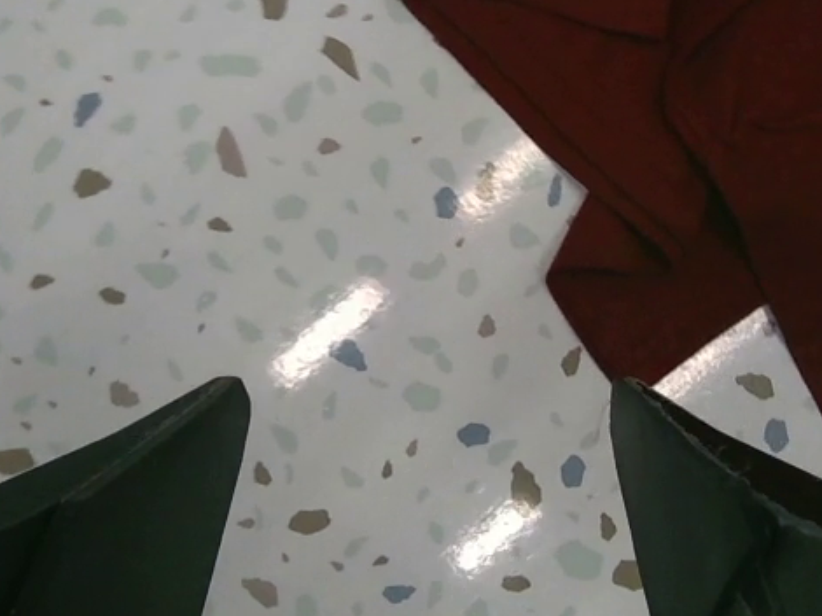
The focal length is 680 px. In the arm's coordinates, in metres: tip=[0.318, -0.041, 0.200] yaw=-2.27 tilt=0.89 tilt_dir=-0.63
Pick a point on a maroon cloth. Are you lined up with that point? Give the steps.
Maroon cloth: at (758, 44)
Where the gripper would land if lowered vertically: (471, 345)
Offset right in the image ≈ 0.138 m
Offset up in the image ≈ 0.146 m
Image right, in the arm's axes = (cos(yaw), sin(yaw)) = (cos(-2.27), sin(-2.27)) = (-0.644, -0.765)
Image up, in the arm's axes = (-sin(yaw), cos(yaw)) = (0.765, -0.644)
Move = offset right × image right + offset up × image up = 0.138 × (-0.644, -0.765) + 0.146 × (0.765, -0.644) = (0.023, -0.200) m
Goal = tip + move = (0.318, -0.041) + (0.023, -0.200) = (0.341, -0.241) m
Length of the move = √(0.023² + (-0.200)²) = 0.201 m
Lined up (within 0.02 m)? 0.201 ≥ 0.02, so no
